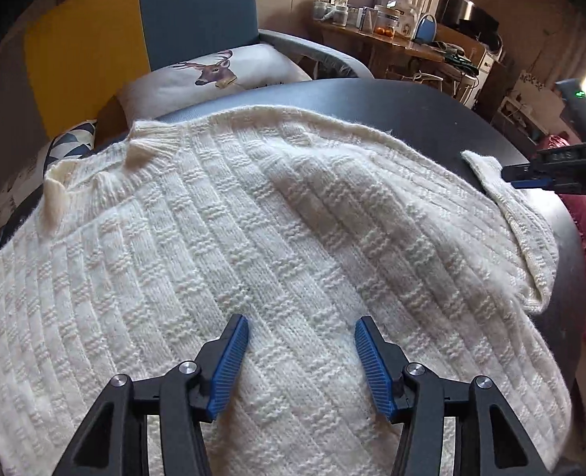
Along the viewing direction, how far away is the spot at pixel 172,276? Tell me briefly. That's 128 millimetres.
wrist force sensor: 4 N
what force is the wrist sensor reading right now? the wrist force sensor reads 4 N.
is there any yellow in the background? yes, there's a yellow patch at the upper left.
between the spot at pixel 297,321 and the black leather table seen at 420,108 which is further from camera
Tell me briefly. The black leather table seen at 420,108 is more distant.
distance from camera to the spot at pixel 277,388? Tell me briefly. 99 millimetres.
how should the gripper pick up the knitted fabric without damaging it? pinch a raised fold gently and lift slowly so the knit doesn't snag or stretch.
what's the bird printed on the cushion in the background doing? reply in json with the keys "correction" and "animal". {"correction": "the print isn't a bird, it's an animal with antlers", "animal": "deer"}
